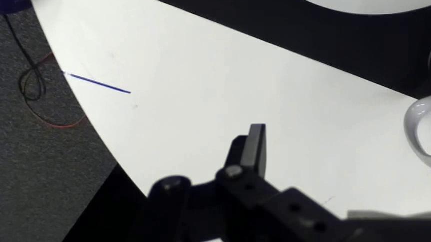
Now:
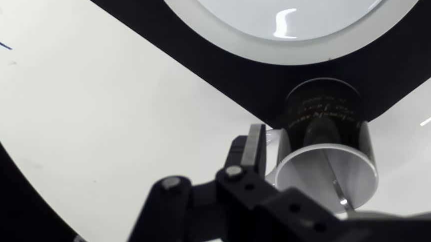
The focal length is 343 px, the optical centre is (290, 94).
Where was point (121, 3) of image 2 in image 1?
[221, 3]
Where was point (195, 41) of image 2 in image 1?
[308, 19]
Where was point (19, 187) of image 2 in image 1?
hidden
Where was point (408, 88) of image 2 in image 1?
out of view
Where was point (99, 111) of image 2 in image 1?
[225, 134]
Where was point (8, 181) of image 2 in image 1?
hidden
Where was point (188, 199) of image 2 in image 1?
on the gripper
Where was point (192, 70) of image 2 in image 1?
[311, 56]
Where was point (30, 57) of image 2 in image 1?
[148, 96]
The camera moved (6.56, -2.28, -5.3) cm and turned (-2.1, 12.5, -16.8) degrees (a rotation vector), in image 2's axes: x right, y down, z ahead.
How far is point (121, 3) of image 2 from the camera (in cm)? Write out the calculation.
In image 1: (221, 3)
Lens distortion: small
With the camera's turn undone = (221, 3) rotated by (2.1, -12.5, 16.8) degrees = (173, -45)
Shift in x = 173 - 121 = 52 px
Pixels from centre = 173 - 290 = -117 px
Depth = (focal length · move right - pixels from centre · move ahead) / shift = (343 · 6.56 - (-117) · (-5.3)) / 52 = (2250.08 - 620.1) / 52 = 1629.98 / 52 = 31.3 cm
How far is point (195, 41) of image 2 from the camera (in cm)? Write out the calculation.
In image 1: (308, 19)
Lens distortion: small
With the camera's turn undone = (308, 19) rotated by (2.1, -12.5, 16.8) degrees = (257, 3)
Shift in x = 257 - 195 = 62 px
Pixels from centre = 257 - 290 = -33 px
Depth = (focal length · move right - pixels from centre · move ahead) / shift = (343 · 6.56 - (-33) · (-5.3)) / 62 = (2250.08 - 174.9) / 62 = 2075.18 / 62 = 33.5 cm
